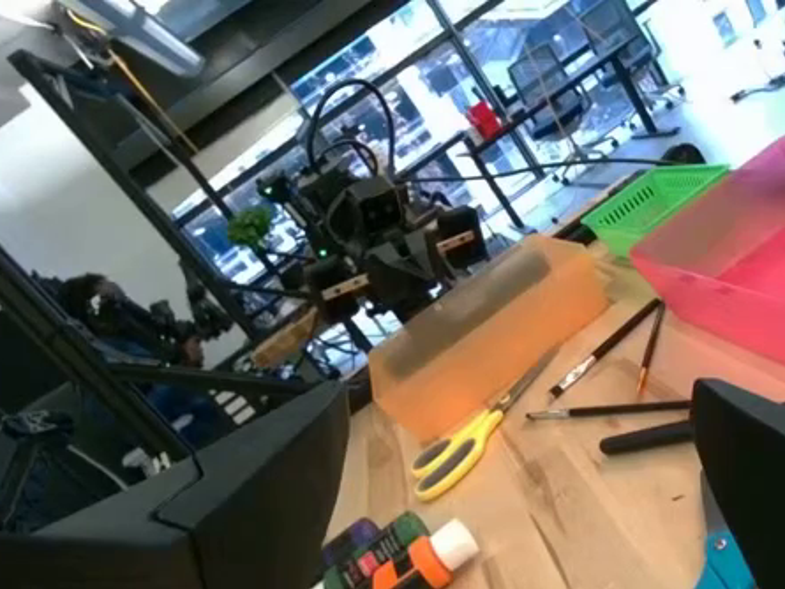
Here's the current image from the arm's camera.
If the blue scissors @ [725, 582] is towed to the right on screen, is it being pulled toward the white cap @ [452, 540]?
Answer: no
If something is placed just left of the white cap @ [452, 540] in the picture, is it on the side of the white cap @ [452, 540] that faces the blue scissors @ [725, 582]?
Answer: no
